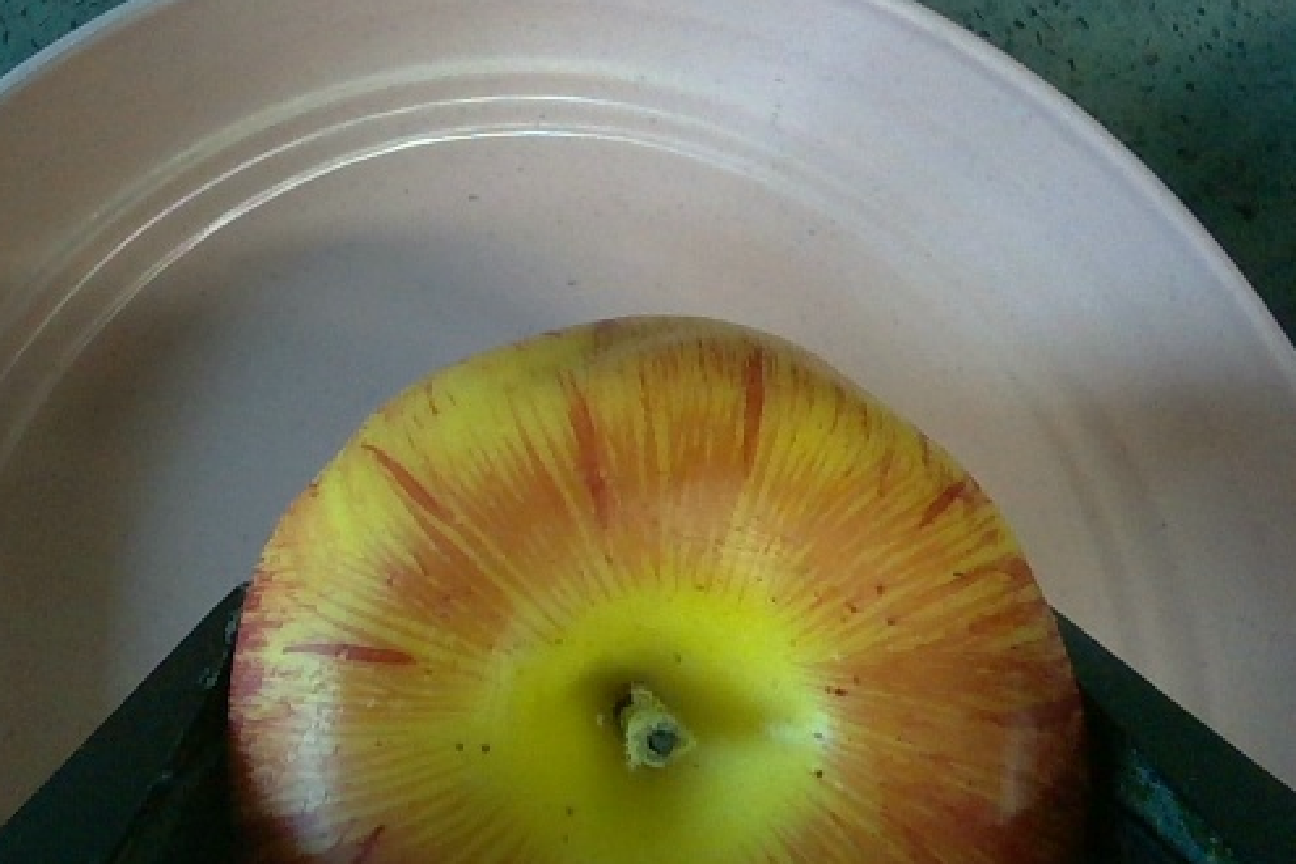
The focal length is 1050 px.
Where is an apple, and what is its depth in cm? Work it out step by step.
Position in the image: (655, 674)
Endpoints: (236, 655), (1064, 655)
Size in the image = 1064 − 236 = 828 px
Physical size ≈ 5.9 cm
Depth = focal length × physical size ÷ size in the image = 1050 × 5.9 ÷ 828 = 7.5 cm
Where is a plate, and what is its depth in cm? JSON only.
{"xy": [352, 158], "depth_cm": 14.4}
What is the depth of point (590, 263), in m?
0.148
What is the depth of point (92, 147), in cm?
13.0
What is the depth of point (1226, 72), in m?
0.177
